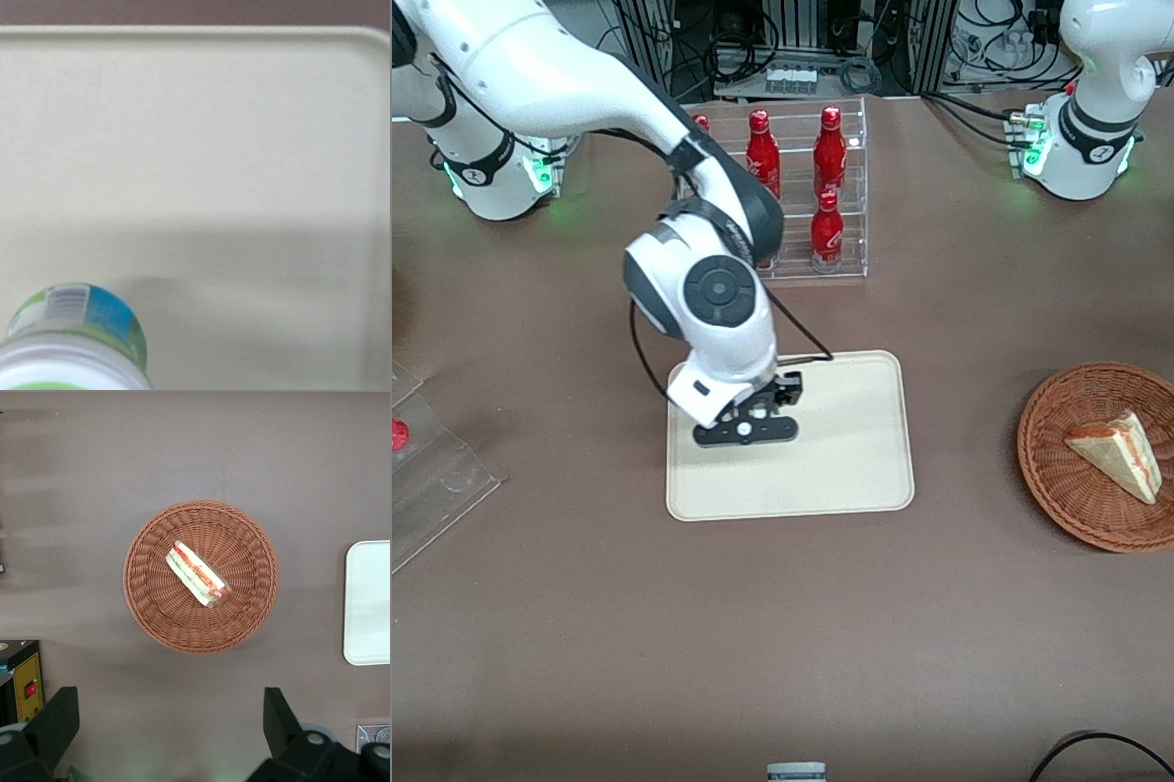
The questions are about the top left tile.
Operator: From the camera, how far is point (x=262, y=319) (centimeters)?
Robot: 29.6 cm
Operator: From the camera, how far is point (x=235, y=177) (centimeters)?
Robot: 28.5 cm
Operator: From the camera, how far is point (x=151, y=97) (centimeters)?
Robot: 27.5 cm
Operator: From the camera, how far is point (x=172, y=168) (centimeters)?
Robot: 28.0 cm
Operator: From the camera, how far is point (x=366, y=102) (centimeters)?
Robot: 29.0 cm
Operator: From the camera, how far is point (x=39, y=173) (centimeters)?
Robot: 27.1 cm
